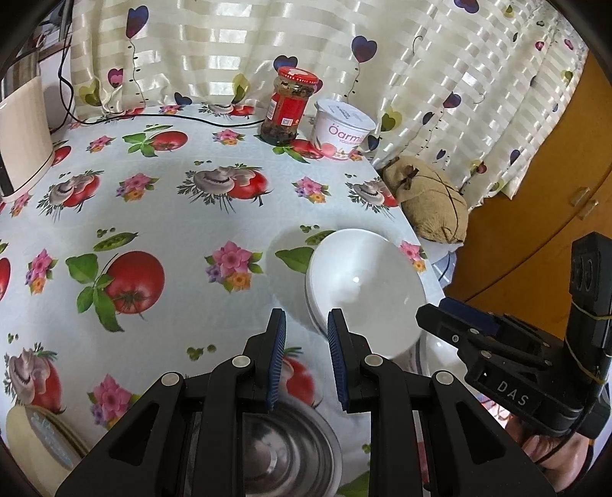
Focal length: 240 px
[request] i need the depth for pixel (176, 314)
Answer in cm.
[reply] From where the picture was taken, pixel (176, 314) is about 18.0 centimeters away.
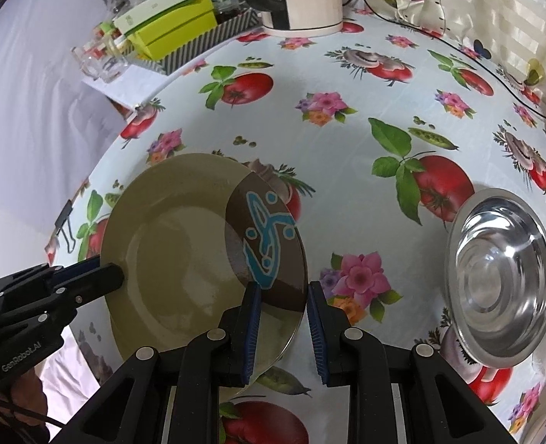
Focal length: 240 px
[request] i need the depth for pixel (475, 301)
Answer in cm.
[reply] From where the picture was taken, pixel (475, 301) is about 12.4 centimeters away.
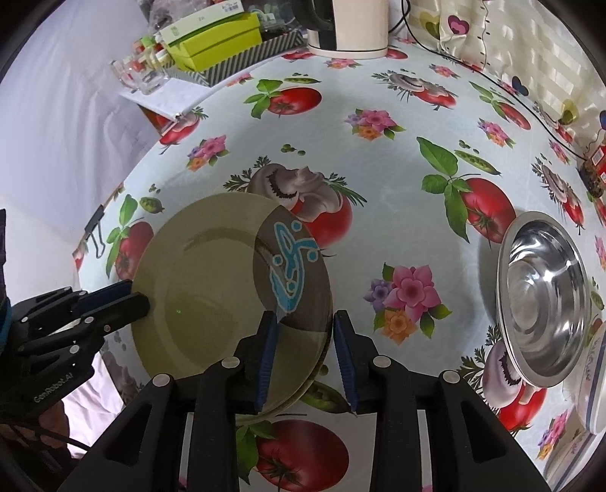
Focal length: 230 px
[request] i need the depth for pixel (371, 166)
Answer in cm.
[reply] From where the picture was taken, pixel (371, 166) is about 18.3 centimeters away.
